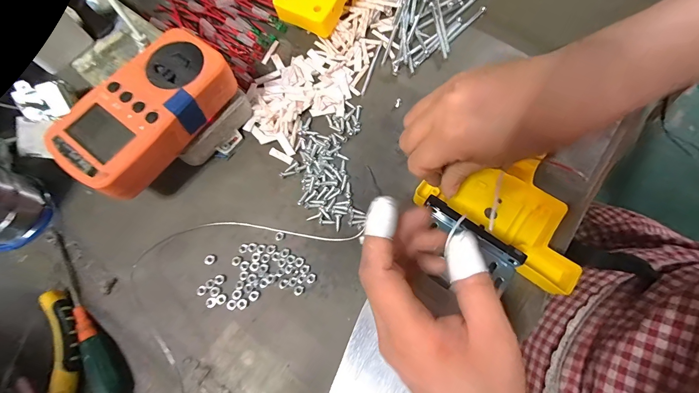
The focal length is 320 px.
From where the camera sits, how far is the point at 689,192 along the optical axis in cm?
109.8

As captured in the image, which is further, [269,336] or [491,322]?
[269,336]

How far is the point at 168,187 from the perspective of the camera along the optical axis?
27.4 cm

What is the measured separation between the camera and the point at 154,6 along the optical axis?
34.2cm

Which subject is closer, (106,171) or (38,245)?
(106,171)

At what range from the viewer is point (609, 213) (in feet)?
1.258

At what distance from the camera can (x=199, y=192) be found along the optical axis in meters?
0.274

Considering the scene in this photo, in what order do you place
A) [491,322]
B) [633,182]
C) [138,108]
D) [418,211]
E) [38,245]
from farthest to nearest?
1. [633,182]
2. [38,245]
3. [138,108]
4. [418,211]
5. [491,322]

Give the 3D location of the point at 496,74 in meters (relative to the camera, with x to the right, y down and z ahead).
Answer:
(0.084, -0.070, 0.186)

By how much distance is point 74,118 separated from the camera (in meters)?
0.225

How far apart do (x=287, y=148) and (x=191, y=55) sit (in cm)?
9.9

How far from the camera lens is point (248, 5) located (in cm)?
33.8

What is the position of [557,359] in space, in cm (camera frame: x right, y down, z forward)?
(17.4, 13.6, 27.0)

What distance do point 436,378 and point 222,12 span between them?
0.370m

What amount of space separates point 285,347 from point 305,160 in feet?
0.483

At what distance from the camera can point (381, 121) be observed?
0.971 feet

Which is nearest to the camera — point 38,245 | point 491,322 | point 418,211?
point 491,322

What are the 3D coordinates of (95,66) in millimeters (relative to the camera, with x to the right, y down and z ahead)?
(-219, -113, 280)

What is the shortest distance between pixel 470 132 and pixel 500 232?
0.115m

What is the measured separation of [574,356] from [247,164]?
12.25 inches

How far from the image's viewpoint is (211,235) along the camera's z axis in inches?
10.28

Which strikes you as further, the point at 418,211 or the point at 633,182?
the point at 633,182

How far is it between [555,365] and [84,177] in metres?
0.380
